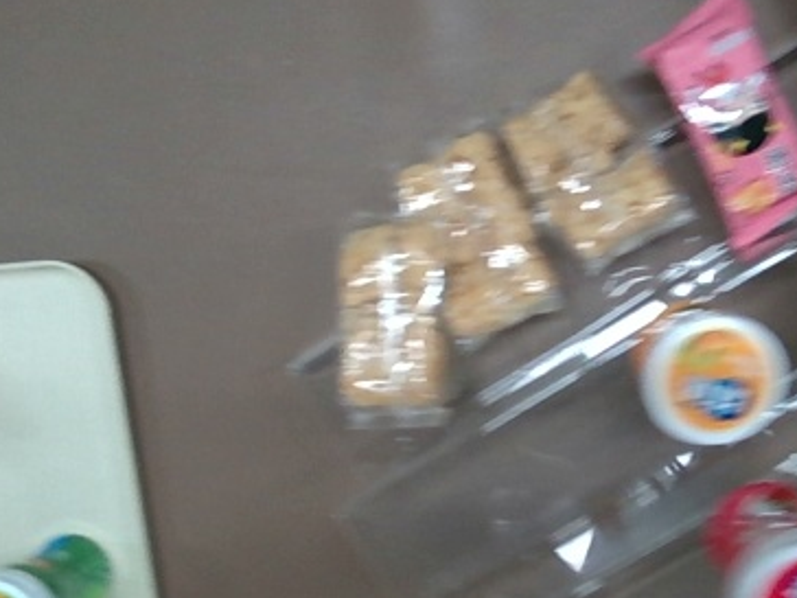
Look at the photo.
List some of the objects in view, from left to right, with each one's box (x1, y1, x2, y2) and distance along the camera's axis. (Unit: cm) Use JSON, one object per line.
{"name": "wrapped cracker bar", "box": [337, 219, 451, 427], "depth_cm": 46.5}
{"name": "wrapped cracker bar", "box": [396, 131, 561, 346], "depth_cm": 46.5}
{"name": "wrapped cracker bar", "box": [504, 72, 690, 272], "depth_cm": 45.4}

